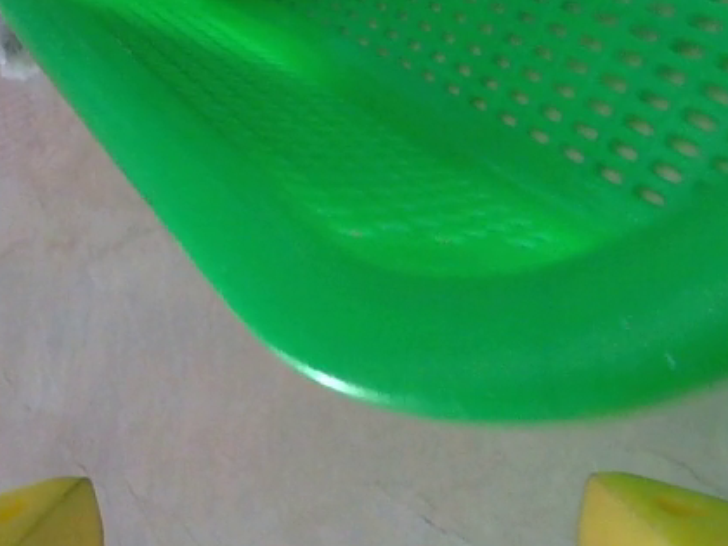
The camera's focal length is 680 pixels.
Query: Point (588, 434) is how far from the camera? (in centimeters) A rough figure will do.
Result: Depth: 17 cm.
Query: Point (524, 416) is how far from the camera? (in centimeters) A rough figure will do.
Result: Depth: 8 cm.
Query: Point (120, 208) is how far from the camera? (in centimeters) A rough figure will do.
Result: Depth: 33 cm.
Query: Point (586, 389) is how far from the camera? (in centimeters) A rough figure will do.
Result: Depth: 7 cm.
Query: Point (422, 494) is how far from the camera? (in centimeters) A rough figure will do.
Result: Depth: 19 cm.
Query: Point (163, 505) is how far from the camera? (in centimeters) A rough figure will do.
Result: Depth: 27 cm.
